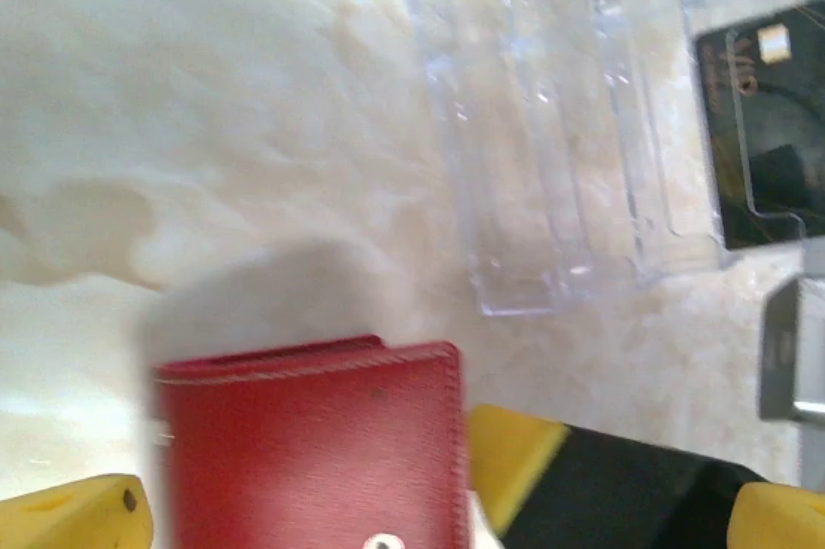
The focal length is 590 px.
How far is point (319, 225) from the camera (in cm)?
18.6
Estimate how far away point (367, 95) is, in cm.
20.0
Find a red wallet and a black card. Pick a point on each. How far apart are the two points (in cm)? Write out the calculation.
Red wallet: pixel (317, 475), depth ≈ 15.0 cm
Black card: pixel (784, 78), depth ≈ 21.4 cm
Offset in the image plane ≈ 20.3 cm
Depth offset = 21.4 - 15.0 = 6.4 cm
Total distance = sqrt(offset in the image plane^2 + depth offset^2) = sqrt(20.3^2 + 6.4^2) = 21.3 cm
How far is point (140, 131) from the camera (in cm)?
15.0
